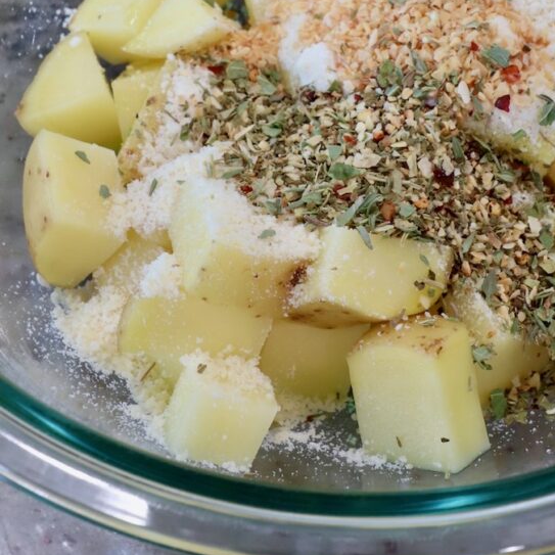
Let me know the length of the cubed potato located at (370, 279). Give it in mm. Roughly is fine. Answer: It measures roughly 33 millimeters.
How far off is the cubed potato located at (370, 279) from whoever took this picture? Give it in mm. Roughly is fine. Answer: Estimated at 326 millimeters.
